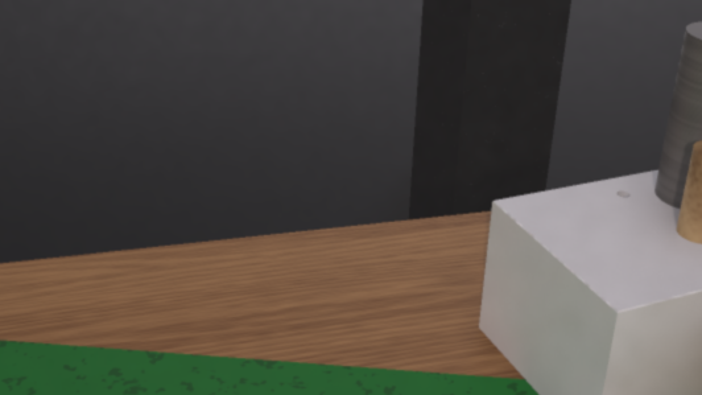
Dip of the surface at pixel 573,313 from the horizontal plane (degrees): 90
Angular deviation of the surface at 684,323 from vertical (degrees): 0
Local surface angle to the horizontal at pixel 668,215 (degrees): 0
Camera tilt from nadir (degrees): 62
